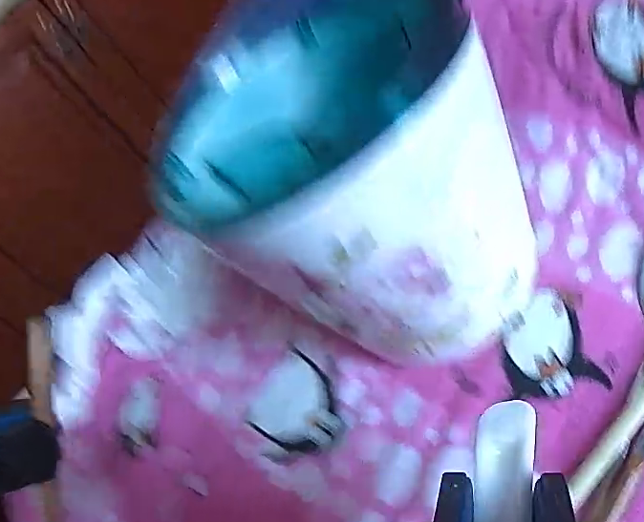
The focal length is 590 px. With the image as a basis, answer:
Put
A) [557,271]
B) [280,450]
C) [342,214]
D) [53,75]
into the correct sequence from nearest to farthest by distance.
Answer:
[342,214], [557,271], [280,450], [53,75]

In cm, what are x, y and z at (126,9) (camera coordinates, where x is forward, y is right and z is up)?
(105.5, -41.3, 49.6)

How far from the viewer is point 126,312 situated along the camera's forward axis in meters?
0.355

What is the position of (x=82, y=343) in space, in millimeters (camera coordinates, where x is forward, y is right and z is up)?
(361, -159, -47)

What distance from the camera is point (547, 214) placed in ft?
0.788

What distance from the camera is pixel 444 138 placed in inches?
6.16

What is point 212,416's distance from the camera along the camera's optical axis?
28.3 cm

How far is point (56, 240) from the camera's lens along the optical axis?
1.086 metres

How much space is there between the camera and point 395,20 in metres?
0.202

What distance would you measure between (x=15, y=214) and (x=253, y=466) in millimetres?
972

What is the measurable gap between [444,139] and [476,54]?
30 mm

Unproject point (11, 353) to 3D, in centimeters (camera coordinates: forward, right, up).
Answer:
(107.5, -64.4, -15.6)

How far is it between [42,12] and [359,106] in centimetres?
101.2

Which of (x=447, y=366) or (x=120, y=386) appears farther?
(x=120, y=386)

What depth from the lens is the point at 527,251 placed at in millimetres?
219

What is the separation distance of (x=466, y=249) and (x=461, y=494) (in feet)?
0.316

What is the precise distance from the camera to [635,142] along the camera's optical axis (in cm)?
22.0

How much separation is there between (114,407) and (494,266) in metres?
0.248

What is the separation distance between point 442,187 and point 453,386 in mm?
89

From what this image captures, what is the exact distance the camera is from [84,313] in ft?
1.214

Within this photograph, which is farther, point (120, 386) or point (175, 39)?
point (175, 39)

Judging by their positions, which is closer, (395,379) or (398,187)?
(398,187)

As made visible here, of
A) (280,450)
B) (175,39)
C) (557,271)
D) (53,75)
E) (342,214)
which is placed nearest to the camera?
(342,214)
